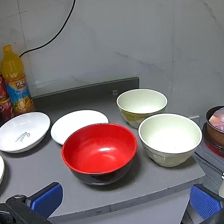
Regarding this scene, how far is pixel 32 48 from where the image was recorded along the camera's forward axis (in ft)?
2.082

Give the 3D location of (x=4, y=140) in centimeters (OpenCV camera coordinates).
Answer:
(-34.3, 7.9, 55.7)

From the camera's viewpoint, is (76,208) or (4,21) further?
(4,21)

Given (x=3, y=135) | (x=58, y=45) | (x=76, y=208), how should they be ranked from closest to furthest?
(x=76, y=208) → (x=3, y=135) → (x=58, y=45)

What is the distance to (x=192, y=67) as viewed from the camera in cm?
82.0

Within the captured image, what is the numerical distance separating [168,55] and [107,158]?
1.711 feet

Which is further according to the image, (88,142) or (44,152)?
(44,152)

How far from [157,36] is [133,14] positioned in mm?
132

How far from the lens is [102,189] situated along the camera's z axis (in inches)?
15.71

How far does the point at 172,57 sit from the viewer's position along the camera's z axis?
778 millimetres

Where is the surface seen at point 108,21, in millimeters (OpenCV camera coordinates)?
(-17, -323, 652)

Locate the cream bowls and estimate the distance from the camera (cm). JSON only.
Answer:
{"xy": [141, 103], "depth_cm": 62.3}

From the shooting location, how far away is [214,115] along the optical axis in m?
0.801

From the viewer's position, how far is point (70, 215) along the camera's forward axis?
0.355 m

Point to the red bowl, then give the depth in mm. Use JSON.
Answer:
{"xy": [99, 151], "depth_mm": 470}

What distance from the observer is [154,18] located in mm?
677

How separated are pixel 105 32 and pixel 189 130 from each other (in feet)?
1.471

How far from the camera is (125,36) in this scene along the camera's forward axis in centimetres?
69.3

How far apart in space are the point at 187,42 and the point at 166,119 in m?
0.449
